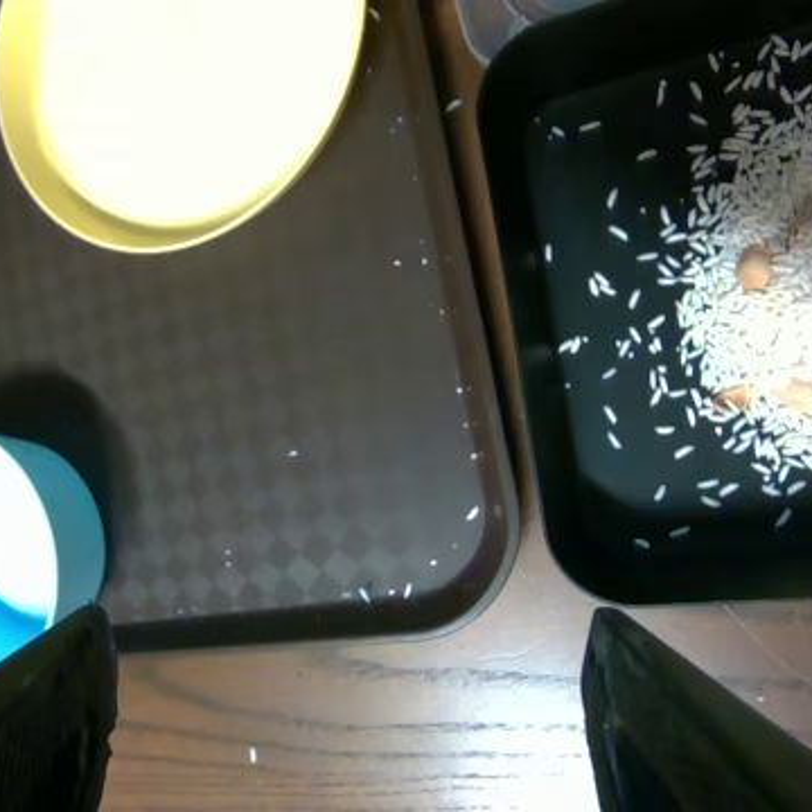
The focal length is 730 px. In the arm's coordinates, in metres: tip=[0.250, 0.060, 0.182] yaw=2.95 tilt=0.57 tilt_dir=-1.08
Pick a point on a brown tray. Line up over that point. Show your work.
Brown tray: at (249, 373)
Where the gripper would land: (534, 499)
Error right in the image: about -0.119 m
Error up in the image: about 0.048 m
Image right, in the arm's axes = (cos(yaw), sin(yaw)) = (cos(2.95), sin(2.95)) = (-0.982, 0.190)
Image up, in the arm's axes = (-sin(yaw), cos(yaw)) = (-0.190, -0.982)
Move = error right * image right + error up * image up = -0.119 * (-0.982, 0.190) + 0.048 * (-0.190, -0.982) = (0.108, -0.070) m
New position = tip + move = (0.250, 0.060) + (0.108, -0.070) = (0.358, -0.010) m
Distance to move = sqrt(0.108^2 + (-0.070)^2) = 0.129 m
Lined up to begin with (within 0.02 m)? 0.129 >= 0.02, so no
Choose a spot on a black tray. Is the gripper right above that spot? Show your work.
Black tray: at (576, 75)
Where the gripper would land: (534, 499)
Error right in the image: about 0.016 m
Error up in the image: about 0.150 m
Image right, in the arm's axes = (cos(yaw), sin(yaw)) = (cos(2.95), sin(2.95)) = (-0.982, 0.190)
Image up, in the arm's axes = (-sin(yaw), cos(yaw)) = (-0.190, -0.982)
Move = error right * image right + error up * image up = 0.016 * (-0.982, 0.190) + 0.150 * (-0.190, -0.982) = (-0.044, -0.144) m
New position = tip + move = (0.250, 0.060) + (-0.044, -0.144) = (0.206, -0.084) m
Distance to move = sqrt((-0.044)^2 + (-0.144)^2) = 0.151 m
Lined up (within 0.02 m)? 0.151 >= 0.02, so no
